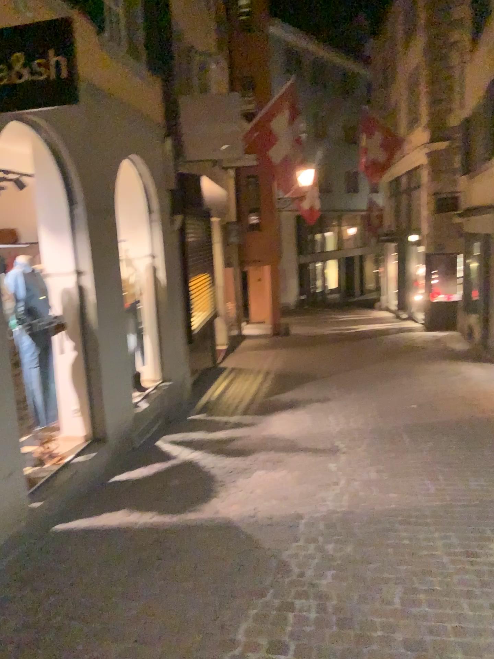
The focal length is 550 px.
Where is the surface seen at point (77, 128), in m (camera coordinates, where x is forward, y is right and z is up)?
(4.47, -1.37, 1.57)

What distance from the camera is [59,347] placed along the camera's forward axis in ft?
14.5

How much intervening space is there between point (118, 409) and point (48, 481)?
111 cm

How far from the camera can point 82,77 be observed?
469 centimetres

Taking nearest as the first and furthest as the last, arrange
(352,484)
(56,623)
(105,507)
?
1. (56,623)
2. (105,507)
3. (352,484)

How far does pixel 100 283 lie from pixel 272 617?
3045 millimetres

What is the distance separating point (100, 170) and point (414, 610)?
400 cm

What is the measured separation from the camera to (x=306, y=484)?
14.1ft

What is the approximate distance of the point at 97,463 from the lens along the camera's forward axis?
4.64m

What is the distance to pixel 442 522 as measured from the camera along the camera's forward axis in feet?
11.9

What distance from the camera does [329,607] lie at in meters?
2.71

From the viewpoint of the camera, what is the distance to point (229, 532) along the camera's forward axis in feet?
11.6

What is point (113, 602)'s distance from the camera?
281cm

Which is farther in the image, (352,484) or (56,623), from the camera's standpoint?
(352,484)

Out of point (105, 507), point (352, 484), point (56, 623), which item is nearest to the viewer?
point (56, 623)

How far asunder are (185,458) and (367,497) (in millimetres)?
1709

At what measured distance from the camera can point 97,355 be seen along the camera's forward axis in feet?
15.5

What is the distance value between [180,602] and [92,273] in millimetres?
2784

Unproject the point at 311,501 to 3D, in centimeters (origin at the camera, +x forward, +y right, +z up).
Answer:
(398, 47, -130)

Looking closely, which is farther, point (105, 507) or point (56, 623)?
point (105, 507)

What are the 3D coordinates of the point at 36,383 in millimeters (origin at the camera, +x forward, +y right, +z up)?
(4098, -1566, -457)

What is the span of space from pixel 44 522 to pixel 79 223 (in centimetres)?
231
